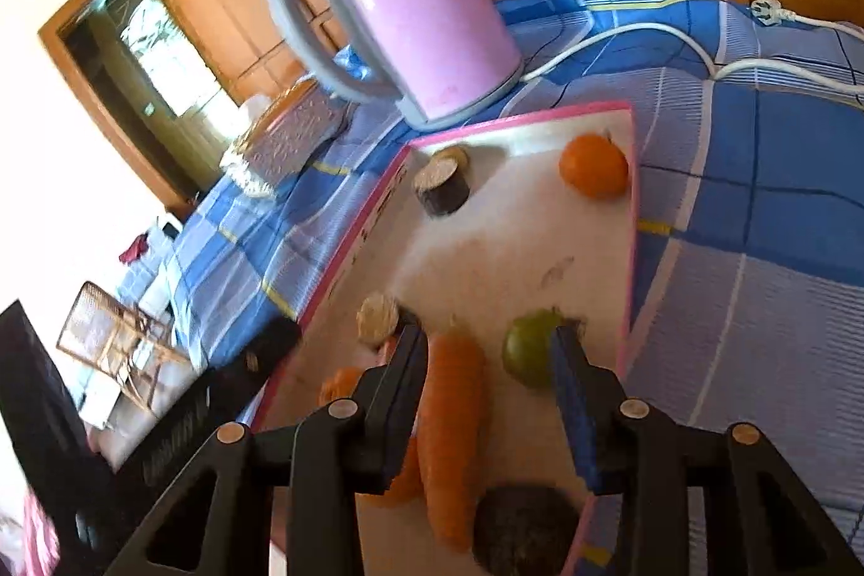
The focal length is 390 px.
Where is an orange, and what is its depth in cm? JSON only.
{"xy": [593, 165], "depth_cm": 20.2}
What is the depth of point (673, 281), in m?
0.171
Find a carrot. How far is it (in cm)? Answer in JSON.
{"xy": [456, 416], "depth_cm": 13.5}
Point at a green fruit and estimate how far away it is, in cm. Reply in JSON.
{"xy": [528, 356], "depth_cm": 14.7}
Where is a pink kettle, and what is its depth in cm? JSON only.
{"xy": [415, 9], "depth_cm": 28.9}
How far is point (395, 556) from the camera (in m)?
0.124
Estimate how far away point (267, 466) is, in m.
0.061
